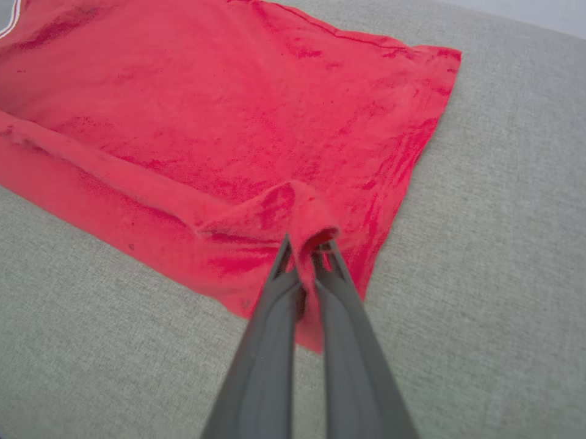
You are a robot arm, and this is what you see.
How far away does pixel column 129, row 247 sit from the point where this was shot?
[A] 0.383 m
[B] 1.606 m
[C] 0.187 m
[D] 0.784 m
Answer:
[C]
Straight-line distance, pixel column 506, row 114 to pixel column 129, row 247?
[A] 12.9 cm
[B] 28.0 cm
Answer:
[B]
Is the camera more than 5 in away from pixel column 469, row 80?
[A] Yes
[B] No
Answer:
[A]
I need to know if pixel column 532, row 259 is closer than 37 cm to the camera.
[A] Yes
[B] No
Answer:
[A]
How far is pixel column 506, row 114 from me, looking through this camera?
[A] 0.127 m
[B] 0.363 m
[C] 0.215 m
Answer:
[C]
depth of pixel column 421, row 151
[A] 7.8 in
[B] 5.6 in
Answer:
[A]
